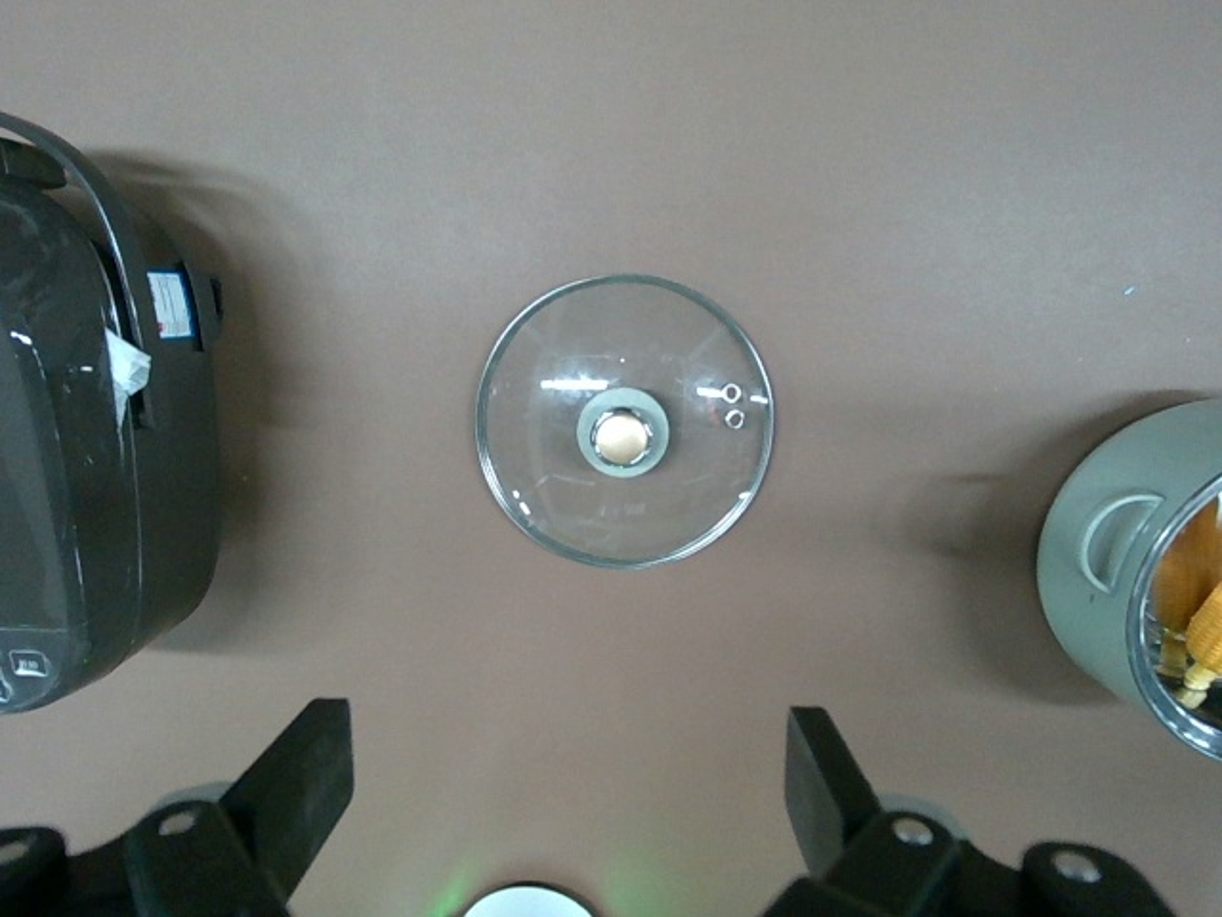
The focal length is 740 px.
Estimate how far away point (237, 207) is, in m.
0.579
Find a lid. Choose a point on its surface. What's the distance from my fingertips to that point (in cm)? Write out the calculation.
Where the fingertips would meet: at (570, 746), depth ≈ 16.4 cm
Lid: at (625, 392), depth ≈ 56.7 cm
Ahead = object depth - fingertip depth = 56.7 - 16.4 = 40.3 cm
Right of the fingertips ≈ 1.7 cm
Down from the fingertips ≈ -11.9 cm
Straight-line distance = √(ahead² + right² + down²) = √(40.3² + 1.7² + (-11.9)²) = 42.1 cm
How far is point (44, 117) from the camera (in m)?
0.570
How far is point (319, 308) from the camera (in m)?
0.593
